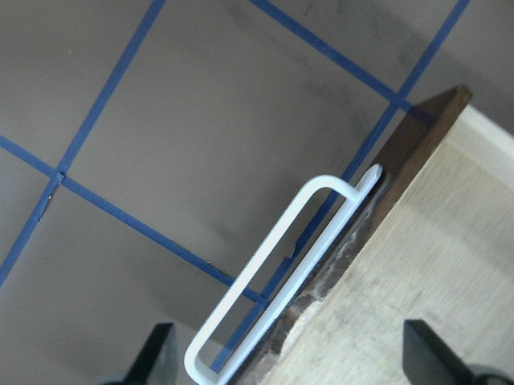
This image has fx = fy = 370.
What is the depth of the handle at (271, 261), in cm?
23.1
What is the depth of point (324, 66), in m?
0.359
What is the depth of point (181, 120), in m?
0.360
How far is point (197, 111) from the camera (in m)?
0.359
